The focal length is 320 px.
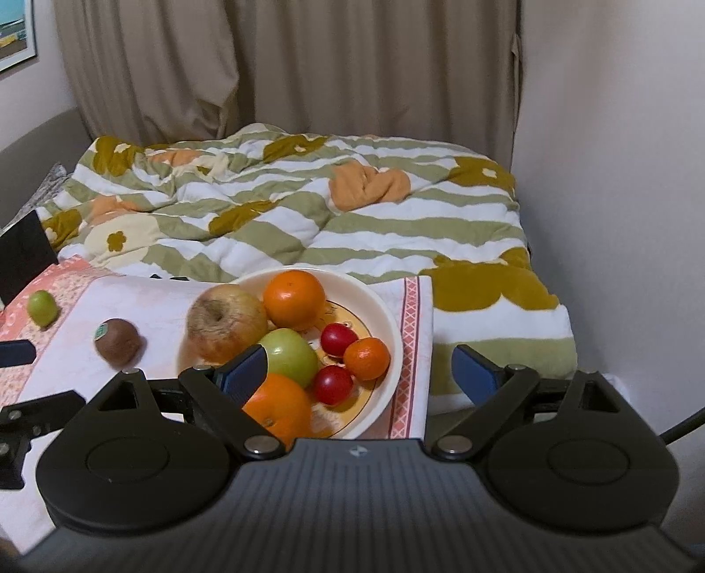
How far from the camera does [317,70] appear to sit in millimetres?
1156

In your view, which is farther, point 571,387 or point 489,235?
point 489,235

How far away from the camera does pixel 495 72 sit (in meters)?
1.016

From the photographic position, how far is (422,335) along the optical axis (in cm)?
30.0

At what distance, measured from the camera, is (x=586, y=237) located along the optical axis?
641 mm

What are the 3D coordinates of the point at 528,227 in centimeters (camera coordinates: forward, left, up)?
(100.5, -58.7, 14.9)

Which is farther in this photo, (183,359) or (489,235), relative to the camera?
(489,235)

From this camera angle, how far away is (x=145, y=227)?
0.757 m

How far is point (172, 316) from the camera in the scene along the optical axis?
1.080 feet

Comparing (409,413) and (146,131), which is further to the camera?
(146,131)

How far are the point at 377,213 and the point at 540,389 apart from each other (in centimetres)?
74.4

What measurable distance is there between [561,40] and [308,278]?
0.928 meters

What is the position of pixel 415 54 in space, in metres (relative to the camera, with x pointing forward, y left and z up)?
(1.050, -0.225, 0.831)

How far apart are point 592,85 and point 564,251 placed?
446 mm

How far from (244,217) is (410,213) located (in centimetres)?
40.4

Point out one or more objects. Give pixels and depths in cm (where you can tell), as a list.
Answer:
- brown kiwi (118, 343): 26.2 cm
- cream plate (388, 318): 28.1 cm
- small green fruit (43, 307)

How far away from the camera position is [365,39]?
102.4cm

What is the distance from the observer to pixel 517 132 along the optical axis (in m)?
1.049
